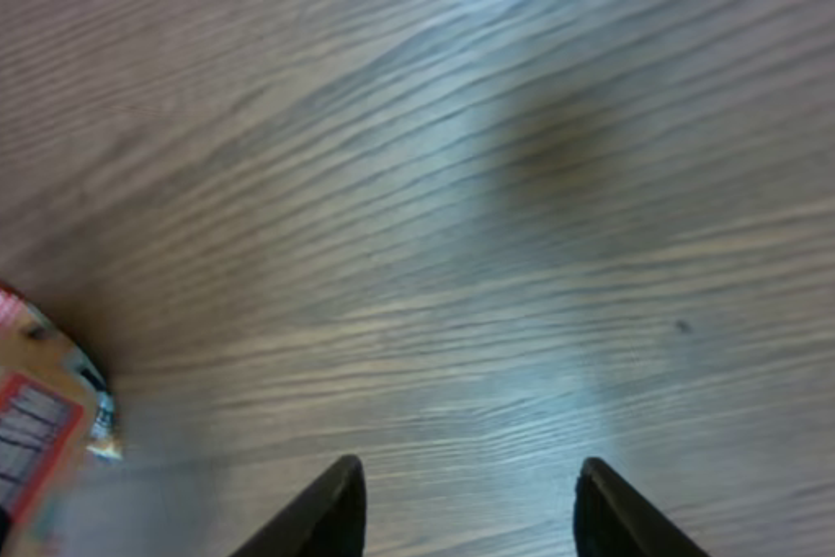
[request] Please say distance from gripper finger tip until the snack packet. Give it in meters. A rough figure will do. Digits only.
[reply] 0.28
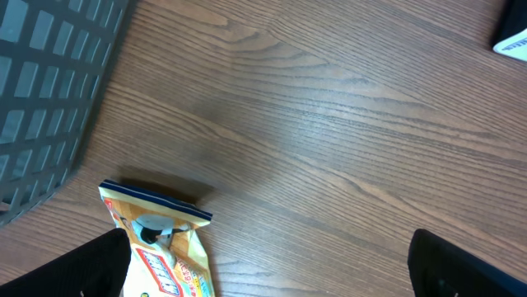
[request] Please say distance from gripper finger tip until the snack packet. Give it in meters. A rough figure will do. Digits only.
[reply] 0.27
